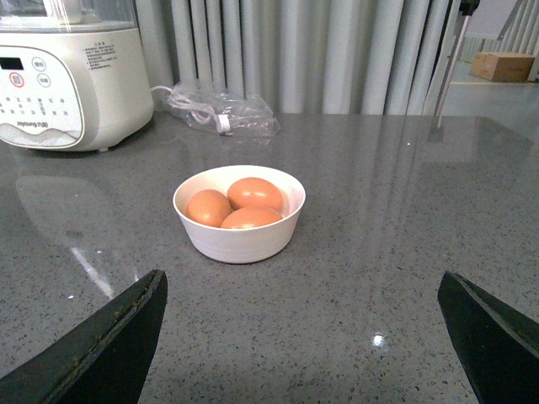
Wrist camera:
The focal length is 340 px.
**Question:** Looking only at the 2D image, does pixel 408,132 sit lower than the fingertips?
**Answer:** no

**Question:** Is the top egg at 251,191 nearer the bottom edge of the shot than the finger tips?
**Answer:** no

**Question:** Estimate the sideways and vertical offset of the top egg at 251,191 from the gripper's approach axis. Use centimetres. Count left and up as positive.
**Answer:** [2.7, -8.0]

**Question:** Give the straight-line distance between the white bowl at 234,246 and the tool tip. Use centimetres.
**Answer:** 17.2

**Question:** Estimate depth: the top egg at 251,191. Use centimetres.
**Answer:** 32.4

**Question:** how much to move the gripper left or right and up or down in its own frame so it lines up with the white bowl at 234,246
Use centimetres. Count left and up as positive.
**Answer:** [3.7, -9.3]

